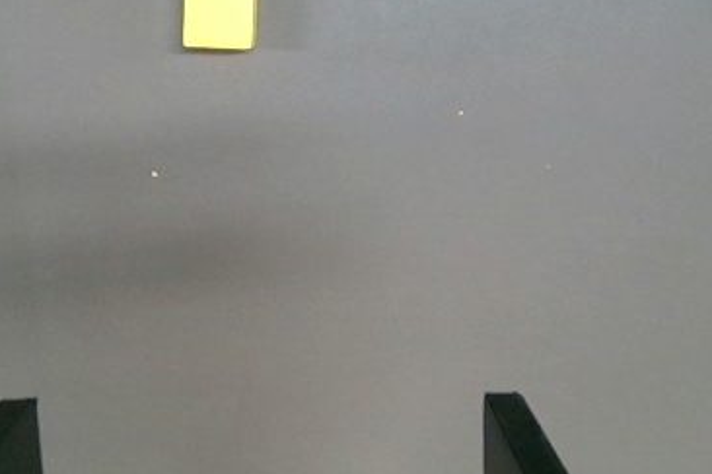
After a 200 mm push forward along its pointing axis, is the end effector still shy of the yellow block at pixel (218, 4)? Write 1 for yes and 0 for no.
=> 1
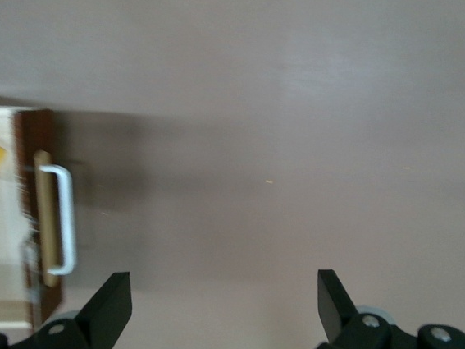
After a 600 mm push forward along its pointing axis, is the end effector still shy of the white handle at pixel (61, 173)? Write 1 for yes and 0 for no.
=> 0
